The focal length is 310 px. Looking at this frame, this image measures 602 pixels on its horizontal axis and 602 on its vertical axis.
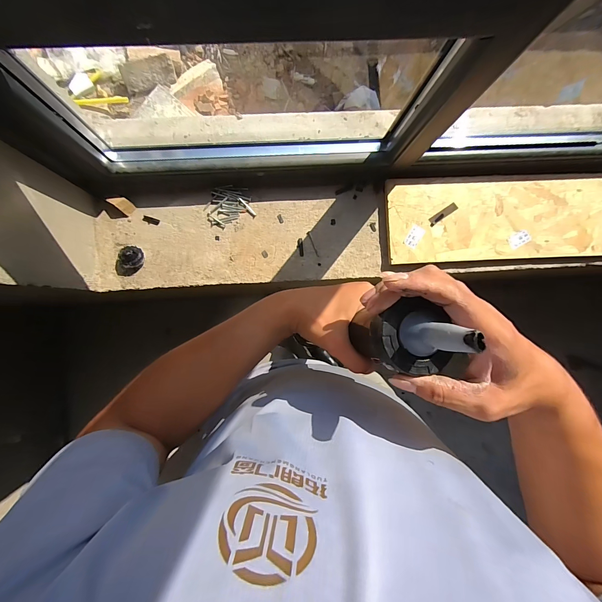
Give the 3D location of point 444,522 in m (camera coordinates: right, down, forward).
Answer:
(0.091, 0.142, 0.206)

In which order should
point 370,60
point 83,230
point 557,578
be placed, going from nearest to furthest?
point 557,578 < point 83,230 < point 370,60

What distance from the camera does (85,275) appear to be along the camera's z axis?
23.55 inches

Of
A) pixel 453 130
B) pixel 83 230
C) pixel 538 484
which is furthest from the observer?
pixel 453 130

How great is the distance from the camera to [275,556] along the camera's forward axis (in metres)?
0.17

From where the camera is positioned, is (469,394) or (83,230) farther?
(83,230)

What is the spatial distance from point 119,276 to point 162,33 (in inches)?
19.35

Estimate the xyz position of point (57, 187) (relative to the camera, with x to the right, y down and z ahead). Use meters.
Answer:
(-0.447, -0.207, 0.539)

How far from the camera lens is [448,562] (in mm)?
182

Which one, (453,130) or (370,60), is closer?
(453,130)

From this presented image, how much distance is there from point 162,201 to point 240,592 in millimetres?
688

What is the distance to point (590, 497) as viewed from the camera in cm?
26.7

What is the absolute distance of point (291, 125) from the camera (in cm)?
68.1

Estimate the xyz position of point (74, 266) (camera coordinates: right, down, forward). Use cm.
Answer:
(-43.2, -6.6, 56.6)

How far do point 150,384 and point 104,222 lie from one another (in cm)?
49.2

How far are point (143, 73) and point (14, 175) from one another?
129.7 centimetres

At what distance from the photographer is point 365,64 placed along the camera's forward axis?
5.390 feet

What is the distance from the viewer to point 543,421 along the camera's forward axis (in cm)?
25.9

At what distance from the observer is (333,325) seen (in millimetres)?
316

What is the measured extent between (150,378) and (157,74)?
163.1 centimetres

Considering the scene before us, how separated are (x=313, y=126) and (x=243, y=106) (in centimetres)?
108.9

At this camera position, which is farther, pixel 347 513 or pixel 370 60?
pixel 370 60

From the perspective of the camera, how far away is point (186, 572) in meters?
0.15
